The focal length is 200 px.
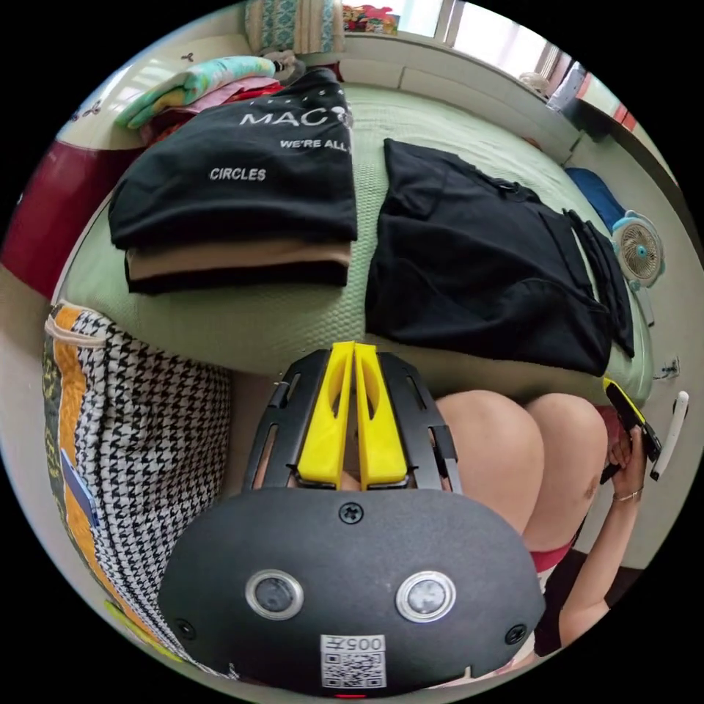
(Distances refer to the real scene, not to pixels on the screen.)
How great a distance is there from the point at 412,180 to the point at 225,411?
2.775 ft

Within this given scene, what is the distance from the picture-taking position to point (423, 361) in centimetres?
25.6

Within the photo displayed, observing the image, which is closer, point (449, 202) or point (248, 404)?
point (449, 202)

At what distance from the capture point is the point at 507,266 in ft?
0.839

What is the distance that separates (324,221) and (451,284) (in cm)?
19.3

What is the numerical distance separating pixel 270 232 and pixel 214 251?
0.221 feet

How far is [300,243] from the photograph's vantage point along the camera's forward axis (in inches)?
8.07

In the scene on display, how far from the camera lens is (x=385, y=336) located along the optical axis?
25.9cm

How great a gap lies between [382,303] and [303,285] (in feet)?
0.345

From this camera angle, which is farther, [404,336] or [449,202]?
[449,202]

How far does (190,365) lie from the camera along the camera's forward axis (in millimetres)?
424

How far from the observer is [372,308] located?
26.3 cm

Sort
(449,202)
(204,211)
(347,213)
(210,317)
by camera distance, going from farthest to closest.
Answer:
(449,202) > (210,317) > (347,213) > (204,211)

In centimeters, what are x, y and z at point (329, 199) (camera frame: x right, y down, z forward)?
(-3.4, -19.4, 20.7)

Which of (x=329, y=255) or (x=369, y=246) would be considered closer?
(x=329, y=255)

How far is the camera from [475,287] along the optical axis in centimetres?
26.8

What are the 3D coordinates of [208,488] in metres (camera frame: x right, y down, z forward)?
(-0.518, 0.455, 0.513)

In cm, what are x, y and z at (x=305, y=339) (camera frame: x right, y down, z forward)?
(-6.8, -2.4, 26.3)

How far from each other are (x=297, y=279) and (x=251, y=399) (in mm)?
640

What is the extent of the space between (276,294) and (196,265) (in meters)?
0.109

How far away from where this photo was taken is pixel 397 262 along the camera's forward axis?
10.46 inches

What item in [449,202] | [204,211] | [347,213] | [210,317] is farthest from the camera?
[449,202]

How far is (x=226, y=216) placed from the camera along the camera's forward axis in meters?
0.154
